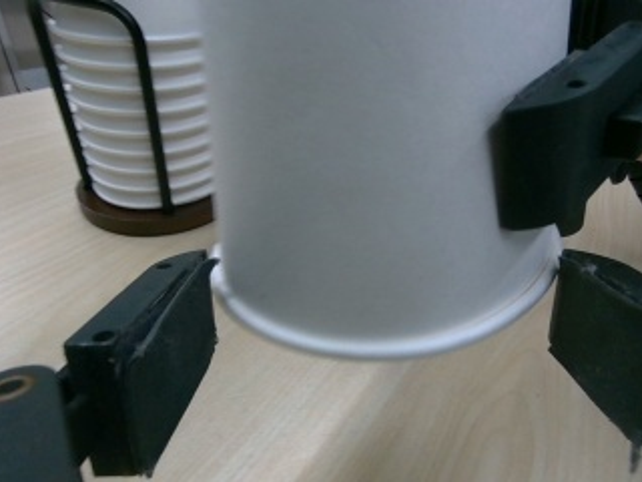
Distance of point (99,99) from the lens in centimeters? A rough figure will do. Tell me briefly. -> 23 cm, roughly.
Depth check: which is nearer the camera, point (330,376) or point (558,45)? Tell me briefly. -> The closer one is point (558,45).
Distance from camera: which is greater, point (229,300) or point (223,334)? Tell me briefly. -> Looks like point (223,334).
